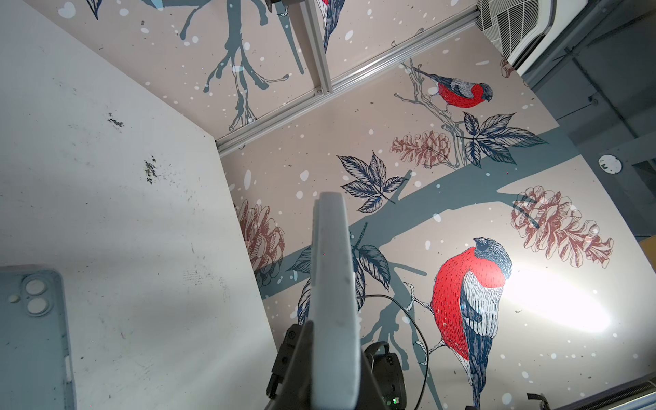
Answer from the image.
Checking: how far is point (229, 159) from point (73, 201), in mm? Don't use digits.
Five hundred forty-five millimetres.
Checking: how far is point (95, 245) from point (93, 255), in mm? Don't use digits.
Thirteen millimetres.
Checking: how far is point (119, 295) from point (246, 162), in mm? Don't use digits.
Five hundred fifty-nine millimetres.
What is the distance between the camera and point (119, 295), in mm? Don't use digits.
Three hundred six millimetres.
Quick one: depth of point (93, 354), in mm? Don't use digits.
Two hundred fifty-seven millimetres.
Depth to point (246, 162), please. Measure in mm. Don't use digits.
Eight hundred ten millimetres.
